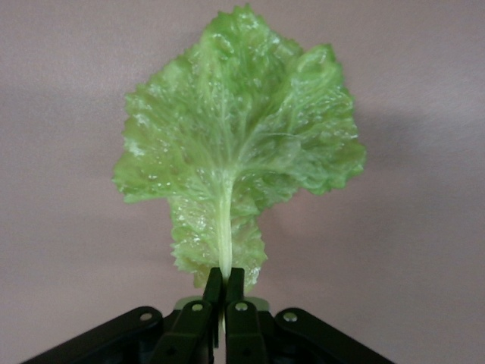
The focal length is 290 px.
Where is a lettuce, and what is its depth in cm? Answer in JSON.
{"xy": [243, 123], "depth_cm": 13.5}
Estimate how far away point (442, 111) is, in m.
0.185
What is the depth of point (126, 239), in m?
0.208
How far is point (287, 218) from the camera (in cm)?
20.3
